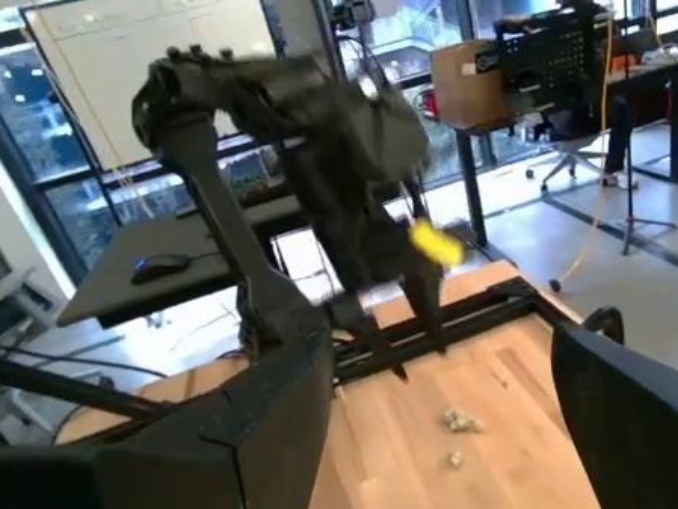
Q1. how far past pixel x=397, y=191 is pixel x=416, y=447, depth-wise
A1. About 0.196 m

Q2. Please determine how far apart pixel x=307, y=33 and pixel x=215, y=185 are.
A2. About 0.572 m

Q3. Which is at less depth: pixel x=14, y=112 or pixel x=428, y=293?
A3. Pixel x=428, y=293

